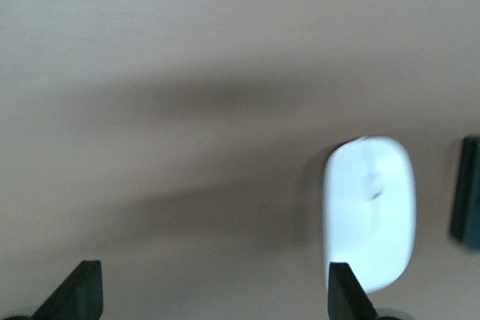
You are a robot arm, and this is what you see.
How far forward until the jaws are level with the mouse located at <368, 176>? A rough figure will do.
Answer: Approximately 9 centimeters.
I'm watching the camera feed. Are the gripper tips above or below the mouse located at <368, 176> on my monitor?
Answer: The gripper tips appear below the mouse located at <368, 176> in the picture.
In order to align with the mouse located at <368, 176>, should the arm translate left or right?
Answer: From what I can see, right.
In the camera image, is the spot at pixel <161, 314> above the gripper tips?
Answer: No.
